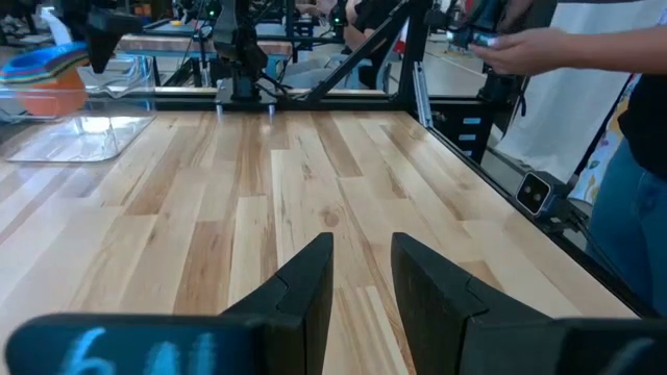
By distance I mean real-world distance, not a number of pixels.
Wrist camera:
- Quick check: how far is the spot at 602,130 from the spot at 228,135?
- 255.0 cm
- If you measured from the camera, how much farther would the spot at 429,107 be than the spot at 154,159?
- 22.1 cm
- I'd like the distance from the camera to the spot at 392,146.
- 61.6 cm
